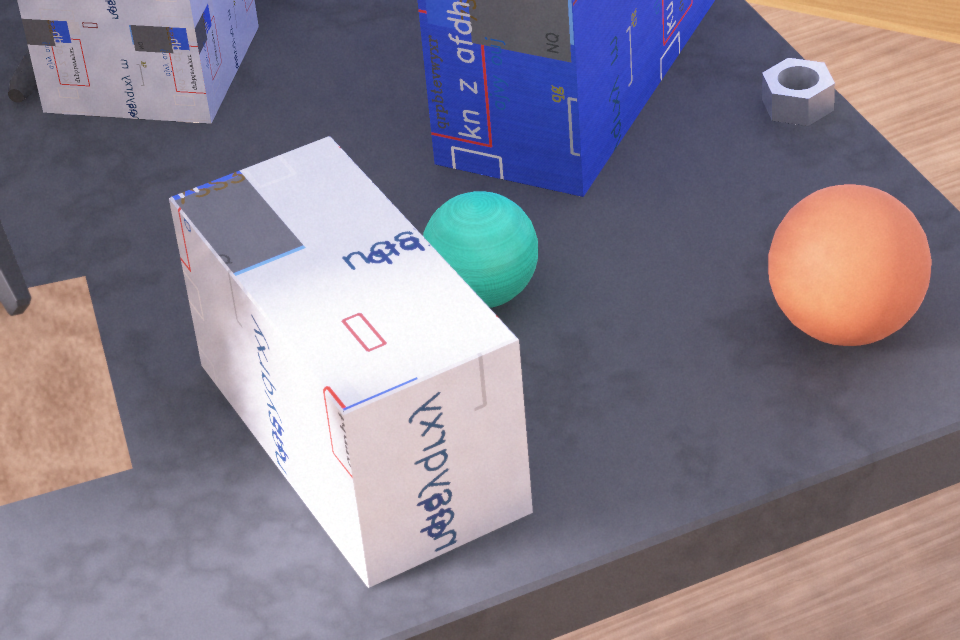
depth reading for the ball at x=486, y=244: 86 centimetres
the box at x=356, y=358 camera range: 75 centimetres
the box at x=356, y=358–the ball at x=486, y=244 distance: 12 centimetres
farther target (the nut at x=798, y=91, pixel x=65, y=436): the nut at x=798, y=91
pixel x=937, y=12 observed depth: 259 centimetres
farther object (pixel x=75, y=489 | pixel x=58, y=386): pixel x=75, y=489
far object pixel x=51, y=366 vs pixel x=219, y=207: pixel x=219, y=207
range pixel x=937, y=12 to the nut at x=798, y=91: 170 centimetres
